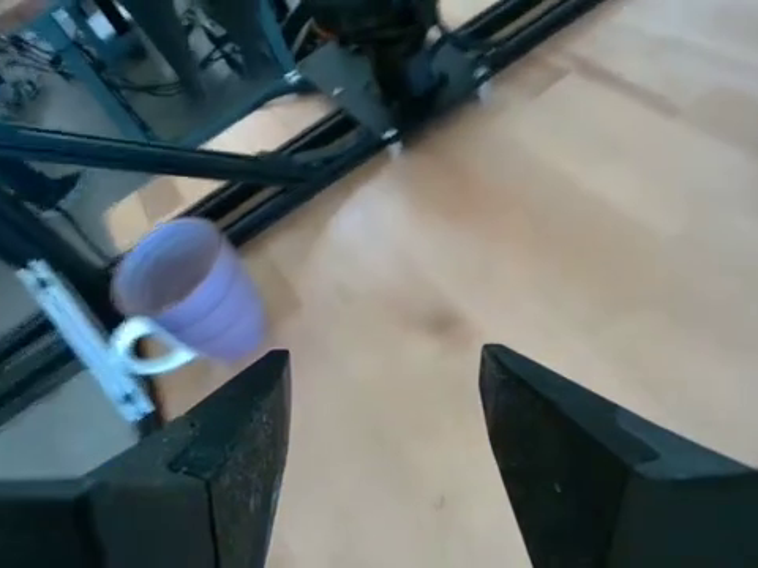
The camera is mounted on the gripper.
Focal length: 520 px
Q1. Is the handle at [138, 328] further left than the gripper is?
A1. Yes

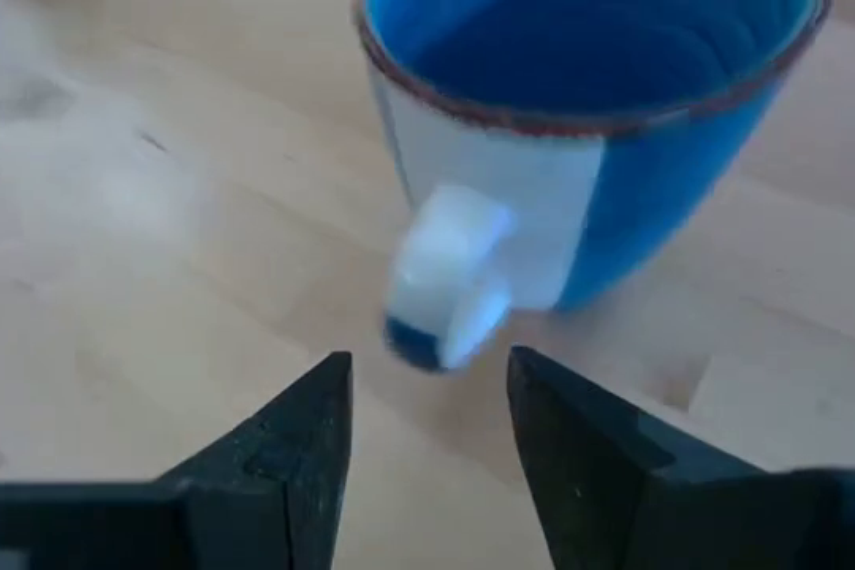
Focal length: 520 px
Q2. Is the blue mug at [548, 219] further left than the gripper is?
A2. No

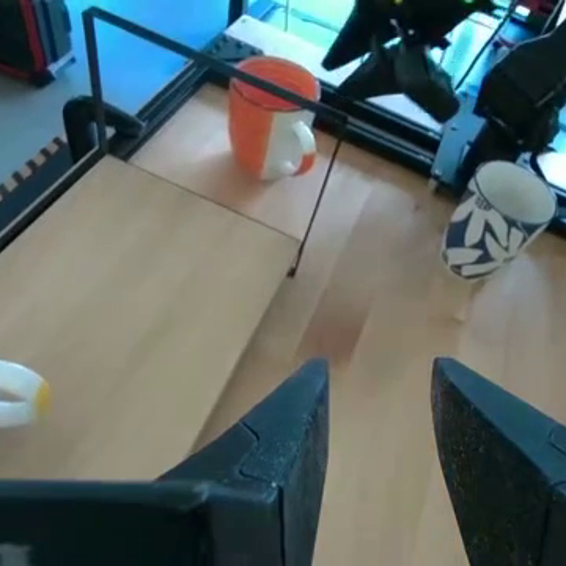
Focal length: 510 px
Q3. Is the white handle at [3, 376] further left than the gripper is?
A3. Yes

